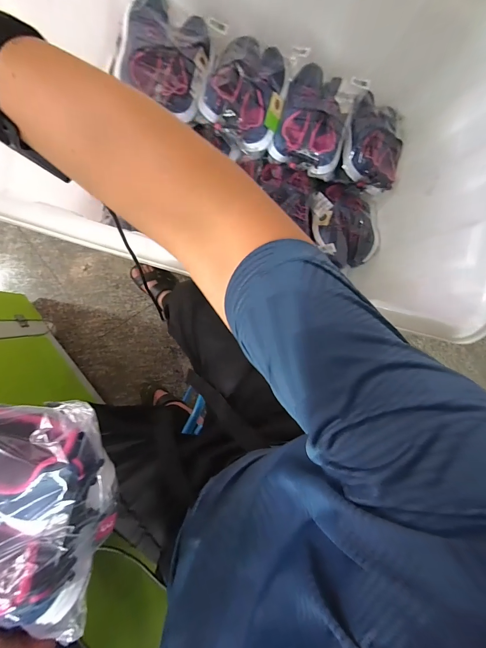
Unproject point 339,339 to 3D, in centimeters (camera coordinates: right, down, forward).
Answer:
(5.1, 0.8, 15.8)

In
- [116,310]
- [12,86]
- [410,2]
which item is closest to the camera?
[12,86]

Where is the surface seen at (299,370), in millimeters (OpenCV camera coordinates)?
(31, 25, 162)

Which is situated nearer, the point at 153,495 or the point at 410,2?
the point at 153,495

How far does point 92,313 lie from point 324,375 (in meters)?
1.042

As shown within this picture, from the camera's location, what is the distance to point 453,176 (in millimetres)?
652

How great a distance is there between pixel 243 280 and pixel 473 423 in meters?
0.136

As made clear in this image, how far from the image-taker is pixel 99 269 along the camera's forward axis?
103.8 centimetres

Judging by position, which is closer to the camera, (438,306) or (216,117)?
(438,306)

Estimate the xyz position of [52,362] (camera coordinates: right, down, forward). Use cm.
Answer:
(-54.4, 11.1, 85.1)

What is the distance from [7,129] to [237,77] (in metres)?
0.724

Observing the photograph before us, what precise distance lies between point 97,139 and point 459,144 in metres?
0.788

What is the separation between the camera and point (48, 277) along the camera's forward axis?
3.316 feet

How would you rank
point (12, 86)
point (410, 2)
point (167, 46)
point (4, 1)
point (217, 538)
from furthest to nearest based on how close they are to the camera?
1. point (167, 46)
2. point (410, 2)
3. point (4, 1)
4. point (217, 538)
5. point (12, 86)

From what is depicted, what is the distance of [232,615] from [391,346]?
251mm

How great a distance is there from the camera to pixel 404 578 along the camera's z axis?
0.128 metres

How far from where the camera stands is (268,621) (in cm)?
19.4

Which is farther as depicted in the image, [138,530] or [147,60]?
[147,60]

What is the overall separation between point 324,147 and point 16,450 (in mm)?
869

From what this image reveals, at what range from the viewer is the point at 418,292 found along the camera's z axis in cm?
72.3

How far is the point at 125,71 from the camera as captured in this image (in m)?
0.708

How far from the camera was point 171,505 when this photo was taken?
0.482 meters

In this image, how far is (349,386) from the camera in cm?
15.0
